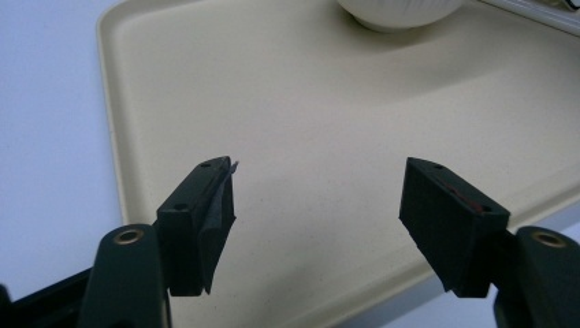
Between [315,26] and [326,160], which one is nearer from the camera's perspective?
[326,160]

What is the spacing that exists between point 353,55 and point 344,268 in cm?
18.3

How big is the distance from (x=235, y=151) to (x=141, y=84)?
112 millimetres

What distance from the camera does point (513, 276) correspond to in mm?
65

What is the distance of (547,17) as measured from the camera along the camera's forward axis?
0.268 m

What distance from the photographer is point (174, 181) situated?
0.200m

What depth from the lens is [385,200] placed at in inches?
7.14

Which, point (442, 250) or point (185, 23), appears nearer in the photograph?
point (442, 250)

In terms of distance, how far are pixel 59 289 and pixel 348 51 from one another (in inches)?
10.21

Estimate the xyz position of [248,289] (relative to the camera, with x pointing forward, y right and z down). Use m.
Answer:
(0.157, -0.021, 0.067)

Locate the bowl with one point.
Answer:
(397, 12)

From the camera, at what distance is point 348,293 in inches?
5.97

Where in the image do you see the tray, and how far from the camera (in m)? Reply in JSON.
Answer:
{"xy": [308, 116], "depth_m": 0.225}

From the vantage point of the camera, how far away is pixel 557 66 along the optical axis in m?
0.247

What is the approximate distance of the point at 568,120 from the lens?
0.702 feet

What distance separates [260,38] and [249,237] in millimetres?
191

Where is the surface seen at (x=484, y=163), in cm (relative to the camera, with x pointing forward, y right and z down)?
(19.3, 12.9, 0.0)

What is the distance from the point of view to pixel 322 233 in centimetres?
17.3

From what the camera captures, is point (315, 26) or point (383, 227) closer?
point (383, 227)
